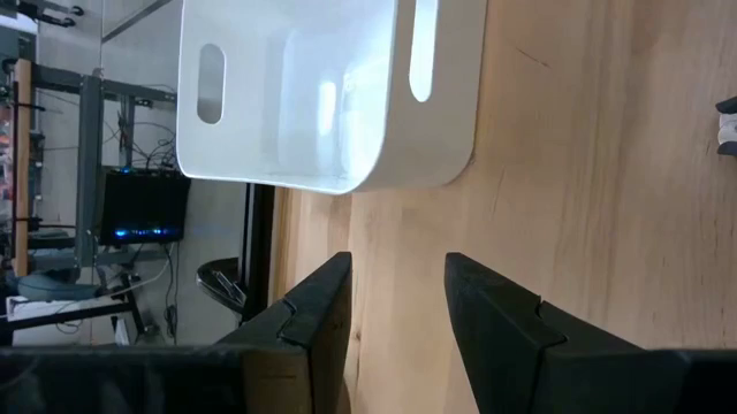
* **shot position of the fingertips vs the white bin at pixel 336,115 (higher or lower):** lower
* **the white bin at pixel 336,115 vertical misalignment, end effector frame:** 1 inch up
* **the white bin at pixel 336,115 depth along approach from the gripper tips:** 7 inches
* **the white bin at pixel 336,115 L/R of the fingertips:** left
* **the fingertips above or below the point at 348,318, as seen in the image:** above
